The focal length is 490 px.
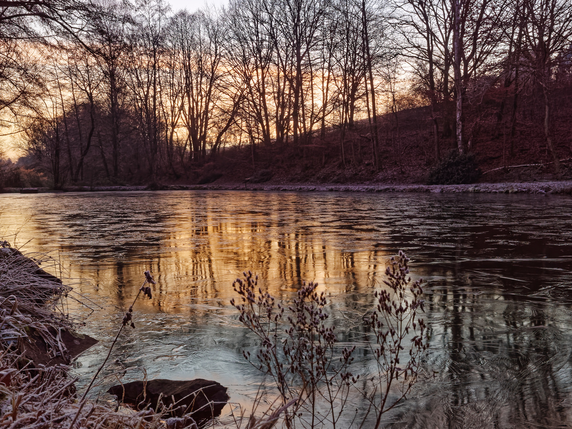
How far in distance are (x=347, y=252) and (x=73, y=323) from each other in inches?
170

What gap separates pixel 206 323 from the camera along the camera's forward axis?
4315 millimetres

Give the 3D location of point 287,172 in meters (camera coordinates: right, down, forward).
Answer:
(0.19, -3.31, 38.28)

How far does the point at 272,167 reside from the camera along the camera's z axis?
39.9 meters

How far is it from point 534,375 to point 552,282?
9.10 ft

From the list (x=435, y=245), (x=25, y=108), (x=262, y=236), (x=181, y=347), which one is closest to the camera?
(x=181, y=347)

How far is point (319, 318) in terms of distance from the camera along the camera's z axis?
2.63 m

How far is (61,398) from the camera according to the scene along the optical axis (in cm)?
213

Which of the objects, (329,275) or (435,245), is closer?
(329,275)

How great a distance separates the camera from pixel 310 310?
256 cm

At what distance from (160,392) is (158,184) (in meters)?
38.9

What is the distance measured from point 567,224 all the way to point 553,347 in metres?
7.62

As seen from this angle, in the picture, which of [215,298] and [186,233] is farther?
[186,233]

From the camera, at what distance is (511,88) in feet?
84.6

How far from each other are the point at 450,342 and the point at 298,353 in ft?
4.24

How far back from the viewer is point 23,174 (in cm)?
4977

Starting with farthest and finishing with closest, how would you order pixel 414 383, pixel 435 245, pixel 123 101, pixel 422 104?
1. pixel 123 101
2. pixel 422 104
3. pixel 435 245
4. pixel 414 383

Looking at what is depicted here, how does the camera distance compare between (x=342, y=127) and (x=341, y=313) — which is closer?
(x=341, y=313)

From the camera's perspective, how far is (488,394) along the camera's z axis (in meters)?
2.75

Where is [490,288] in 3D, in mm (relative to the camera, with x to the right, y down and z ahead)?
(2219, 805, 5134)

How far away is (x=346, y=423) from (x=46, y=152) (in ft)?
193

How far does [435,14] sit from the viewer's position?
2616 centimetres

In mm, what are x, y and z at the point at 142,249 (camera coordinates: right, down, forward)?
(-2491, 603, 8655)
